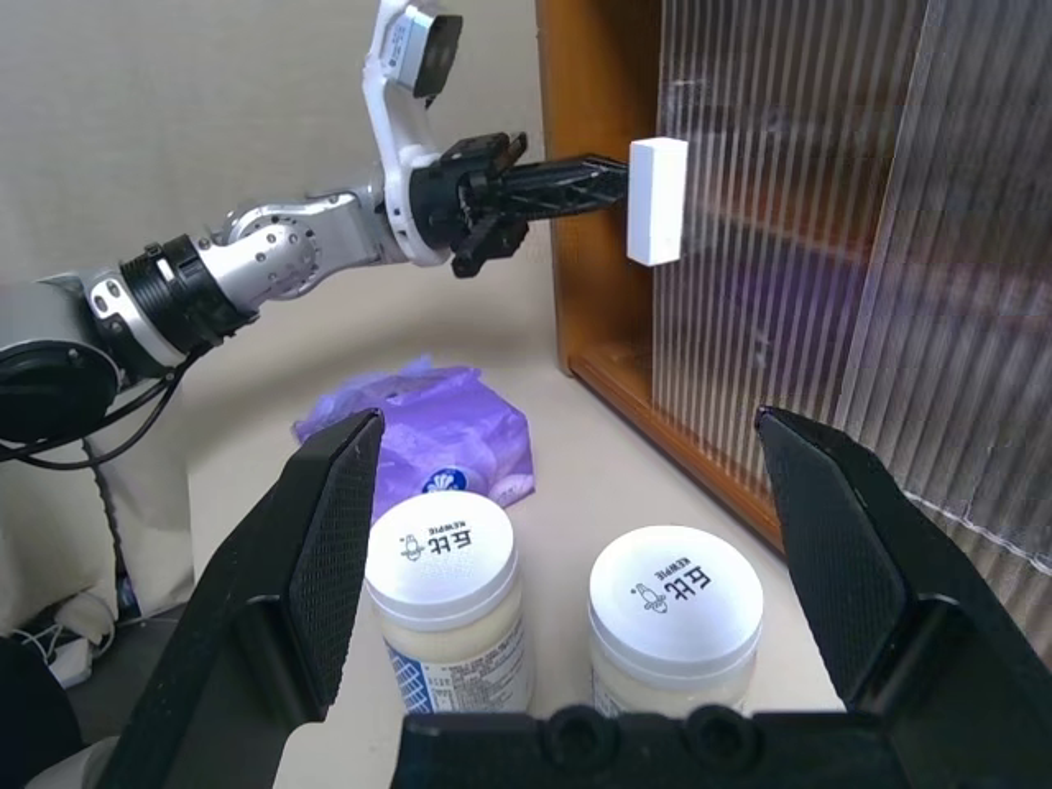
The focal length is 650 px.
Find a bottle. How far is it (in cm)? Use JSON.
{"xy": [444, 584], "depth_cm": 19.1}
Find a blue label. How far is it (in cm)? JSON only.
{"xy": [447, 477], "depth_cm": 29.3}
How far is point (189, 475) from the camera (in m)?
0.371
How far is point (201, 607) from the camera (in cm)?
6.7
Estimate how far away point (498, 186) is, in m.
0.313
